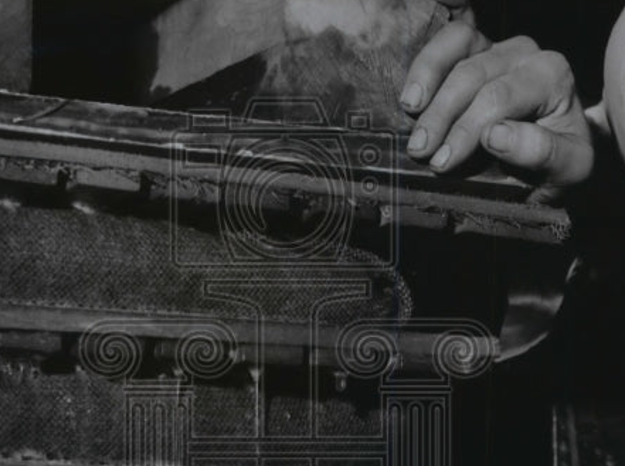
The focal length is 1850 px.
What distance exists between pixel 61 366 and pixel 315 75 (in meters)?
0.22

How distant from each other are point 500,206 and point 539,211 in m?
0.03

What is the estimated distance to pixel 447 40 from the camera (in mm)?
1104

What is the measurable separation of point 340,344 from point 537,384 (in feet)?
0.53

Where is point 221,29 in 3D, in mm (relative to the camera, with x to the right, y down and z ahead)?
(-53, -120, 1083)

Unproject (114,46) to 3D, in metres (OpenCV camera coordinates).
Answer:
(-0.12, -0.11, 1.08)

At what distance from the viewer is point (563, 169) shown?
1.14m

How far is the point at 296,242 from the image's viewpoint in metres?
1.05

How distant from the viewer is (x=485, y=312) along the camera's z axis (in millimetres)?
1108

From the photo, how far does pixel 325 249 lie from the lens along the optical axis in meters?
1.05

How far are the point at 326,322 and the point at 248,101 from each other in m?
0.13

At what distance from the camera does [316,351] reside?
1.05 meters

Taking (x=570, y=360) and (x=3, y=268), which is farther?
(x=570, y=360)

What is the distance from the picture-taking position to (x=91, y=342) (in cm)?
100

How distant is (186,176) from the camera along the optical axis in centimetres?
102

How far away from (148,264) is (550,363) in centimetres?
29

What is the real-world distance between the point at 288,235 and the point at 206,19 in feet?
0.47

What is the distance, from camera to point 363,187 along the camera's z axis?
3.48 feet

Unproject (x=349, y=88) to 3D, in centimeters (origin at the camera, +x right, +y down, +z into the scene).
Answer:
(2, -8, 108)
